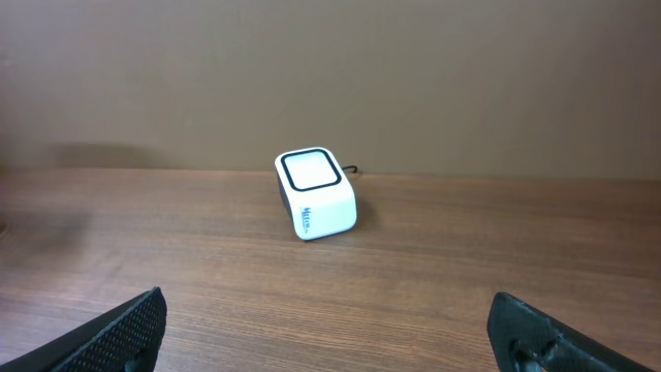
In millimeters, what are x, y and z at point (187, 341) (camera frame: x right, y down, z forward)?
(-133, 149, 317)

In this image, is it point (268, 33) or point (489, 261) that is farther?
point (268, 33)

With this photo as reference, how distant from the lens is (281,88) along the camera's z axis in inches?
23.82

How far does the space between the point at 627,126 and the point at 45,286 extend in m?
0.84

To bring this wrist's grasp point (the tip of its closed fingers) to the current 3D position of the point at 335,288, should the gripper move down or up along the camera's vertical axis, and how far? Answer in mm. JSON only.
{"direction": "down", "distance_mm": 79}

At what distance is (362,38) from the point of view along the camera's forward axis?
0.54 meters

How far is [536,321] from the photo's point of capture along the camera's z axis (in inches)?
2.93

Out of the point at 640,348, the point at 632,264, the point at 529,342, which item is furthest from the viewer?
the point at 632,264

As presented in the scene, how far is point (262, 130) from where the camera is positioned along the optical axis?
65.1cm

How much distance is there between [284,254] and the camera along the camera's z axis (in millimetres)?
432

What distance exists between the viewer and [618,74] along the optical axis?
482mm

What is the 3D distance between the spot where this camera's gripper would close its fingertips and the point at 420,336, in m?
0.25

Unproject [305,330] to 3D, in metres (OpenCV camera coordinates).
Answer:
(-0.021, 0.139, 0.320)

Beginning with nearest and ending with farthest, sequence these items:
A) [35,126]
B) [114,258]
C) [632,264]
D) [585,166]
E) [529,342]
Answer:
[529,342] → [632,264] → [114,258] → [585,166] → [35,126]

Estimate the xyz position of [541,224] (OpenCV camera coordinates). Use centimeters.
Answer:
(29.0, 5.3, 44.8)

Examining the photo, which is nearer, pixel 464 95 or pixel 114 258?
pixel 114 258

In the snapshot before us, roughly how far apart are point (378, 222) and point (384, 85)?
237 mm

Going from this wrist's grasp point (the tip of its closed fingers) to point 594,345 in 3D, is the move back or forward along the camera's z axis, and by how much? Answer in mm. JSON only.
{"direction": "back", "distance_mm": 31}

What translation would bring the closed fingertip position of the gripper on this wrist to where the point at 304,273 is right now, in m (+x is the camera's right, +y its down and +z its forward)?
(-0.027, 0.069, 0.301)

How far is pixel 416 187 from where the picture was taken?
1.888 ft

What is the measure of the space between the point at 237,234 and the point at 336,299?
7.70 inches

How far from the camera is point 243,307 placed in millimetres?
352

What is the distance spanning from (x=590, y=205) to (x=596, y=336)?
10.42 inches

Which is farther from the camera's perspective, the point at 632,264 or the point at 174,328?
the point at 632,264

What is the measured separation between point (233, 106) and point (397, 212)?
36.8 cm

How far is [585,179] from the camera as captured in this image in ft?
1.83

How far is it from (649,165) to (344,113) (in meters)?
0.50
